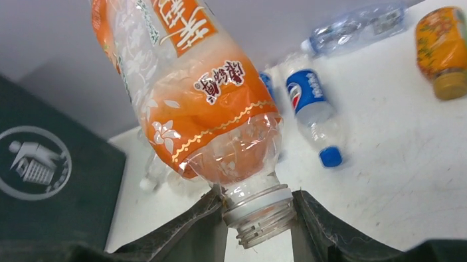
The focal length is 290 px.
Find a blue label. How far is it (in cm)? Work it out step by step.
Position in the image: (303, 82)
Endpoints: (289, 95), (319, 84)
Span in pixels = √((319 - 289)² + (95 - 84)²) = 32 px
Physical span ≈ 5.2 cm
Depth = focal length × physical span / span in pixels = 290 × 5.2 / 32 = 47.1 cm
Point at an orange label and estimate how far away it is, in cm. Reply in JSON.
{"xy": [444, 53], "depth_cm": 36.9}
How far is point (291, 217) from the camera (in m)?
0.12
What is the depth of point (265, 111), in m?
0.11
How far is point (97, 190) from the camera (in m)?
0.62
